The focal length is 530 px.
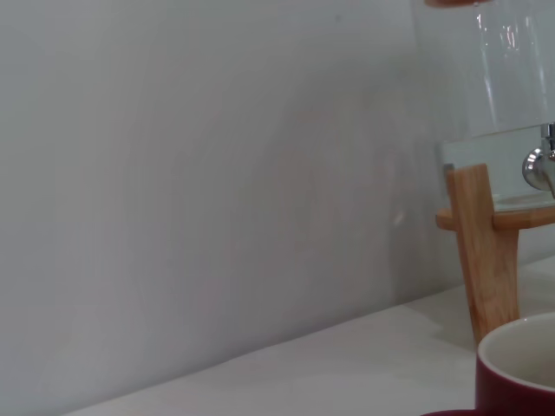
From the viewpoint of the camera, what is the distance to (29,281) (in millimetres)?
427

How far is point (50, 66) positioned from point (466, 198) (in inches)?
13.33

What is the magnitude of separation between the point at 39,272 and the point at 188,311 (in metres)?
0.129

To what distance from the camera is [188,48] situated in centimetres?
47.1

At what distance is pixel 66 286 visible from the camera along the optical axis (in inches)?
17.23

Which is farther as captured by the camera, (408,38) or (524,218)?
(408,38)

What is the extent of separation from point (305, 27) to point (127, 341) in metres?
0.335

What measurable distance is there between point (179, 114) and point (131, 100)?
1.68 inches

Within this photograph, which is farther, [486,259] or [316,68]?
[316,68]

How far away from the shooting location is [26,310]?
427 mm

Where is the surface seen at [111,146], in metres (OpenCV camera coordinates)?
(-0.135, -0.055, 0.448)

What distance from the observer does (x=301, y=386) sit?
400 millimetres

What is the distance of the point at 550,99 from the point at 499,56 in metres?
0.053

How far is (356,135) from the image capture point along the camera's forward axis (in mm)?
540

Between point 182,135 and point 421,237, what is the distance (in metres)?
0.280

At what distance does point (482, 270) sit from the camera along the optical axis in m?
0.389

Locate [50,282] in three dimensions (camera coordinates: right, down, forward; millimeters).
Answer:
(-179, 58, 433)

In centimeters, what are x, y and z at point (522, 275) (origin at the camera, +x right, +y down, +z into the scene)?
(27.0, 7.0, 57.5)

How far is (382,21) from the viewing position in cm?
54.7

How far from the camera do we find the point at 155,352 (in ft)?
1.532
